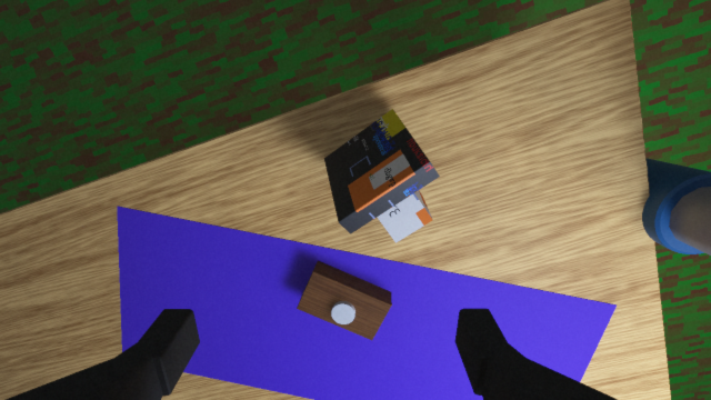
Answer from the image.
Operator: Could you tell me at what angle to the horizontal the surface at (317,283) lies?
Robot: 0°.
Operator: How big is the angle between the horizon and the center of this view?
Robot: 73°.
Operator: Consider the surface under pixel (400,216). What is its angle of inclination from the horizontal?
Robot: 0°.
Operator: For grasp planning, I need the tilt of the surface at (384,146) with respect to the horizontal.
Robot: 64°.
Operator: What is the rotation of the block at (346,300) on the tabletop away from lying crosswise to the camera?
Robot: 24°.
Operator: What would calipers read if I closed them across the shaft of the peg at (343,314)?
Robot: 1.1in.
